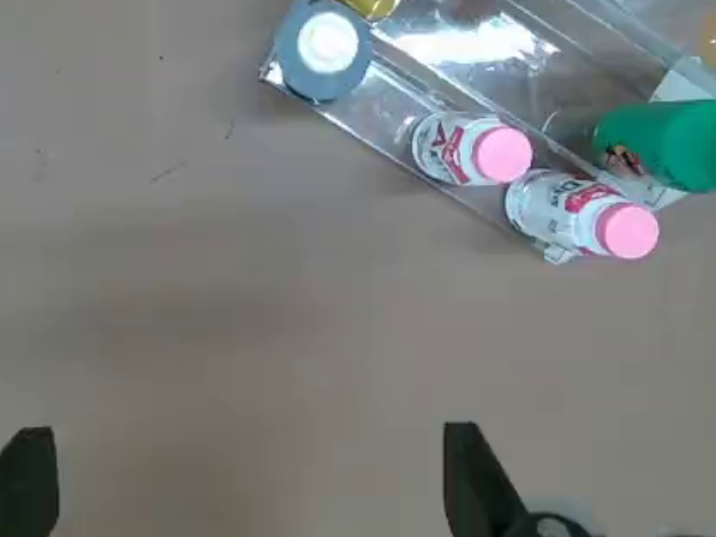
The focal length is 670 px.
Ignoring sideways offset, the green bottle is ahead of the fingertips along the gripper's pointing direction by 29 cm.
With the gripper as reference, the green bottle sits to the right.
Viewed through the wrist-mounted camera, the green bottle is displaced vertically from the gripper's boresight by 5 cm up.
